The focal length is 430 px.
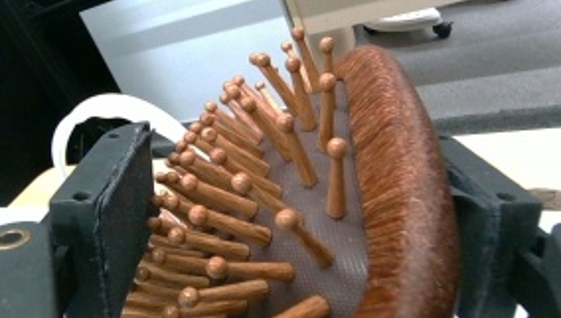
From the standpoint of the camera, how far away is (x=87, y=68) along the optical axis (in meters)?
1.33

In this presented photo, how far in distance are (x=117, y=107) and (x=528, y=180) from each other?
25.9cm

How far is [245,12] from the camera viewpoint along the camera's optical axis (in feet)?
4.33

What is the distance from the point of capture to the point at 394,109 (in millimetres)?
87

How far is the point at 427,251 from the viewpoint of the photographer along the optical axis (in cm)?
6.9

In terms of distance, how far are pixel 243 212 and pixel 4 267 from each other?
6.2 cm

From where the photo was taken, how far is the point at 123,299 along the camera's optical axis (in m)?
0.09

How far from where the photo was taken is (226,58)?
144.0cm

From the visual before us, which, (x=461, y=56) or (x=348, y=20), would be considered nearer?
(x=348, y=20)

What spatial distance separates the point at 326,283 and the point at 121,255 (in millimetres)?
42

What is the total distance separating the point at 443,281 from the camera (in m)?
0.07

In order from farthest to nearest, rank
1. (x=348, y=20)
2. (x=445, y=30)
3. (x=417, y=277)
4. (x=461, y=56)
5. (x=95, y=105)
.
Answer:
(x=445, y=30), (x=461, y=56), (x=348, y=20), (x=95, y=105), (x=417, y=277)

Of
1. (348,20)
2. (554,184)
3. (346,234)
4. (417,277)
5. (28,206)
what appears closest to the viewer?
(417,277)

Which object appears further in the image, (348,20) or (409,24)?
(409,24)

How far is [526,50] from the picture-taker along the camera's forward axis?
1473 millimetres

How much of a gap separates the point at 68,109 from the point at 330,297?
1463 millimetres

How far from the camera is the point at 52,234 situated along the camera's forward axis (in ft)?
0.24

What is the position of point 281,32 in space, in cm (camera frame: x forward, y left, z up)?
(133.8, -0.1, 40.0)

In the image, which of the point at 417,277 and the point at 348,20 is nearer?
the point at 417,277

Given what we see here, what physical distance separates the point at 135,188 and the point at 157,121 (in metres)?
0.06

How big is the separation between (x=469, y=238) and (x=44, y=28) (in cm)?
144.9

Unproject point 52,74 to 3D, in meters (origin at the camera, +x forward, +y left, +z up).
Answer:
(1.271, 0.720, 0.267)

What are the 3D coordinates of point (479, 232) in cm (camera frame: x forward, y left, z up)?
(8.1, -3.5, -1.3)
